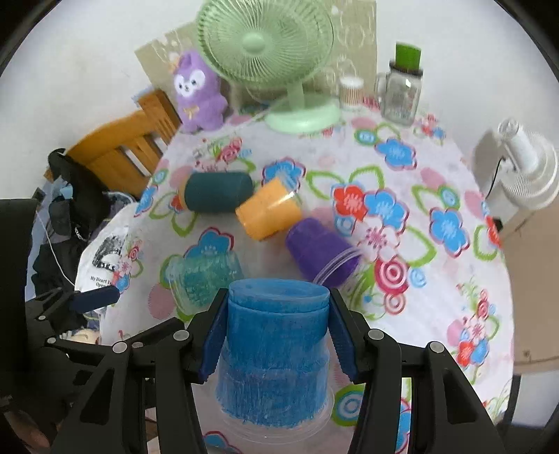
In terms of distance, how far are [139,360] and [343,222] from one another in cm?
28.5

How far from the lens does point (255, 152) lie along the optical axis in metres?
0.400

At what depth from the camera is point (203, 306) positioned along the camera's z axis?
9.36 inches

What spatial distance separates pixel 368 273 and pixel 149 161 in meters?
0.788

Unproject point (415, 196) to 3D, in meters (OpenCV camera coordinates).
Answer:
(0.223, -0.068, 0.291)

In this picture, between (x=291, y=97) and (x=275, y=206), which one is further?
(x=291, y=97)

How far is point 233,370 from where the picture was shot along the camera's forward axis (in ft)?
0.287

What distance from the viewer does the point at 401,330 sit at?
21.4 centimetres

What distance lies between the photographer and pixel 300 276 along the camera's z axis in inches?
10.75

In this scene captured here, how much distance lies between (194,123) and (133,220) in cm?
27.9

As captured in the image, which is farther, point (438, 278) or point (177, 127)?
point (177, 127)

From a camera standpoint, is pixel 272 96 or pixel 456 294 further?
pixel 272 96

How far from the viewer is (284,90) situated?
45.6 cm

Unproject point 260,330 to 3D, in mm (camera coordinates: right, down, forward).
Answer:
(-8, 39, 86)

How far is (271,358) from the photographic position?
83 millimetres

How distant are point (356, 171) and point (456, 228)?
7.72 inches

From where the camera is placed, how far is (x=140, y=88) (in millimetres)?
420

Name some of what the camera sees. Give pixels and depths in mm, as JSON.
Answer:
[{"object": "upside-down blue cup", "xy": [275, 356], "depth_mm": 83}]
